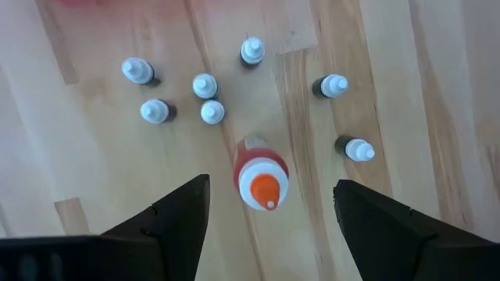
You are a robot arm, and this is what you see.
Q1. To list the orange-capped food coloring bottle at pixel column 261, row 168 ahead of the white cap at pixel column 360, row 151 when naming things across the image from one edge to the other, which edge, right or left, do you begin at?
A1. left

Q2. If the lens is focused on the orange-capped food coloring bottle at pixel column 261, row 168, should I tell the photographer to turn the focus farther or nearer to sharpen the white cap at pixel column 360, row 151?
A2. farther

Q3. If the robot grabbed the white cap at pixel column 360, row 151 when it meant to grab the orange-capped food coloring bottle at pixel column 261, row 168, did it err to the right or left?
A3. right

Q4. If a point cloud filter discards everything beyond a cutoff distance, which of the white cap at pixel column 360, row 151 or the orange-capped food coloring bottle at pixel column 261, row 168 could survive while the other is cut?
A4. the orange-capped food coloring bottle

